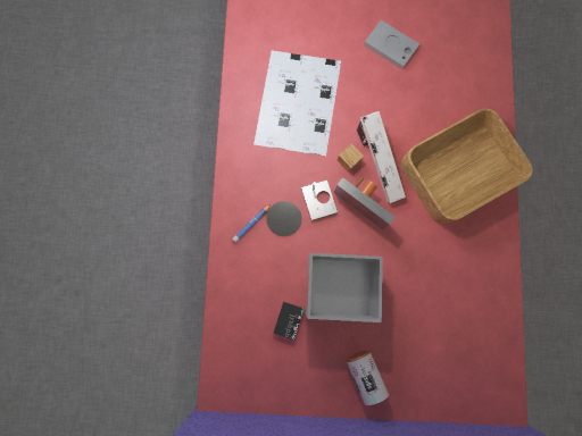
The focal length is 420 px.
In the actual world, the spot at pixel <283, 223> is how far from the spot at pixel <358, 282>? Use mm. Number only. 261
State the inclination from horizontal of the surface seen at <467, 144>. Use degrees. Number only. 0
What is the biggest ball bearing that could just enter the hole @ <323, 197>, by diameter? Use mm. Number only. 38
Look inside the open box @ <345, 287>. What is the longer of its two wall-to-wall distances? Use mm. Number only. 163
